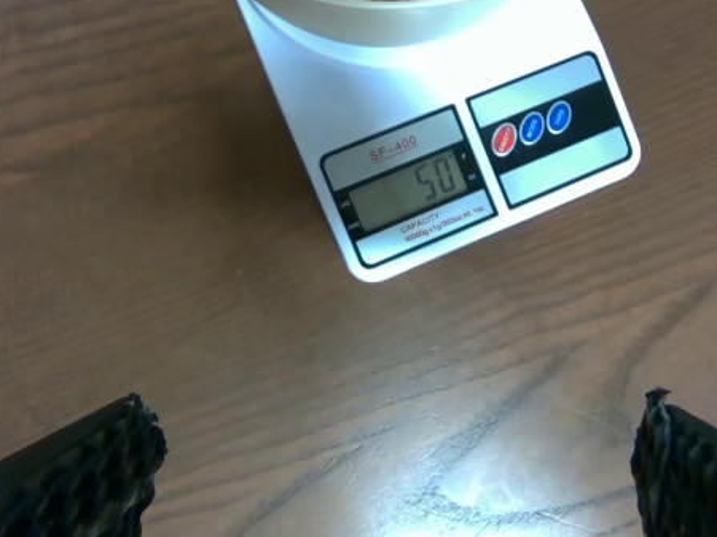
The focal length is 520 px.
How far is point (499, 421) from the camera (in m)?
0.24
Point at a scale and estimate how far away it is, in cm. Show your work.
Location: (462, 129)
Edges: (295, 139), (588, 17)
Span in the image = sqrt((588 - 295)^2 + (139 - 17)^2) = 317 px
Real span ≈ 14.9 cm
Depth = focal length * real span / span in the image = 520 * 14.9 / 317 = 24.4 cm
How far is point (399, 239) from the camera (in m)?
0.23
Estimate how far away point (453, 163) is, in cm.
23.7
